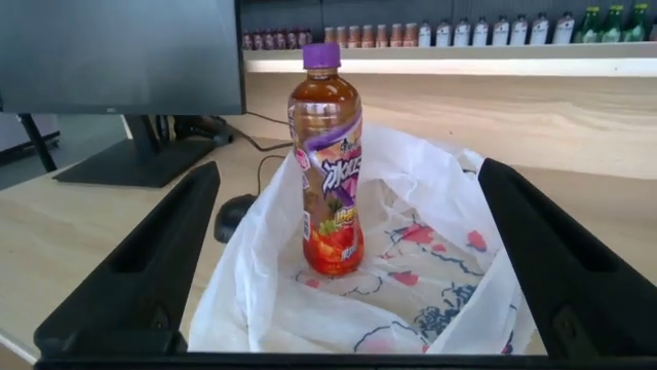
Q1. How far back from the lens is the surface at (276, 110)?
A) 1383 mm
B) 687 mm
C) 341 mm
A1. B

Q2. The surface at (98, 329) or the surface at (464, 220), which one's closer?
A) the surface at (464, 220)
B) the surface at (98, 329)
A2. B

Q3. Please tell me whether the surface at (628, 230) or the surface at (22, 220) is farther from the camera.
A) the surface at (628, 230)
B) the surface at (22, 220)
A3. B

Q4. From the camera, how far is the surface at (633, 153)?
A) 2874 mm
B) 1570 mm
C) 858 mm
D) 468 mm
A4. D

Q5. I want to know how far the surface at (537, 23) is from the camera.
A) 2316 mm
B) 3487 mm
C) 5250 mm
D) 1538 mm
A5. D

